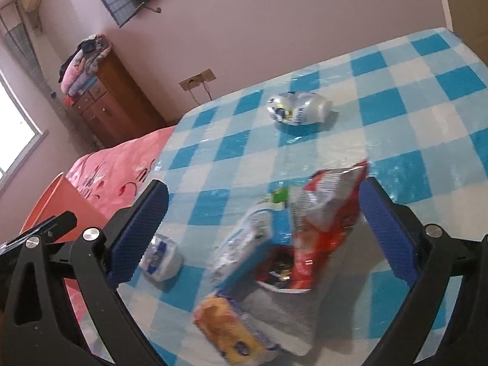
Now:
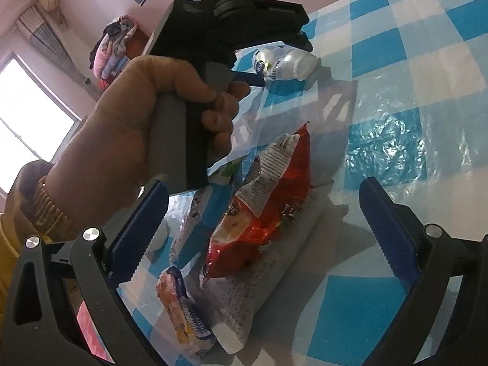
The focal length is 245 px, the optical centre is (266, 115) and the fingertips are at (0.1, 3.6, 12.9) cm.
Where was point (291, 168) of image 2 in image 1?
[352, 191]
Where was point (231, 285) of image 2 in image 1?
[295, 294]
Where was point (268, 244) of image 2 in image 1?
[335, 251]
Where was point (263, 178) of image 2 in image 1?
[331, 200]
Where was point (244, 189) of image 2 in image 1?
[312, 210]
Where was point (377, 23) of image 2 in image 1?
[378, 82]
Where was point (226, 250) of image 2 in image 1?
[310, 259]
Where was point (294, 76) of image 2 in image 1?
[320, 120]
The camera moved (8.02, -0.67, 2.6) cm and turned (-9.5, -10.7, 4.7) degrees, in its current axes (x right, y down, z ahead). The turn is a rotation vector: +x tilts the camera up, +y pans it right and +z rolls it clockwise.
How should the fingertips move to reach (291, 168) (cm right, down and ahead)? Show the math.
Match in image 1: (352, 191)
Lens distortion: too large to triangulate
Depth ≈ 12.4 cm
Right of the camera = (x − centre x) × depth / focal length = (291 − 266) × 12.4 / 245 = 1.3 cm
Down from the camera = (y − centre y) × depth / focal length = (168 − 115) × 12.4 / 245 = 2.7 cm
Offset = (right, down, depth) − fingertips = (1.3, 2.7, 12.4) − (0.1, 3.6, 12.9) = (1.2, -0.9, -0.5) cm
Between the fingers? yes
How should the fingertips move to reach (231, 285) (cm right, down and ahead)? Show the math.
Match in image 1: (295, 294)
Lens distortion: too large to triangulate
Depth ≈ 12.9 cm
Right of the camera ≈ -2.2 cm
Down from the camera ≈ 11.1 cm
Offset = (right, down, depth) − fingertips = (-2.2, 11.1, 12.9) − (0.1, 3.6, 12.9) = (-2.3, 7.5, 0.0) cm
Between the fingers? no
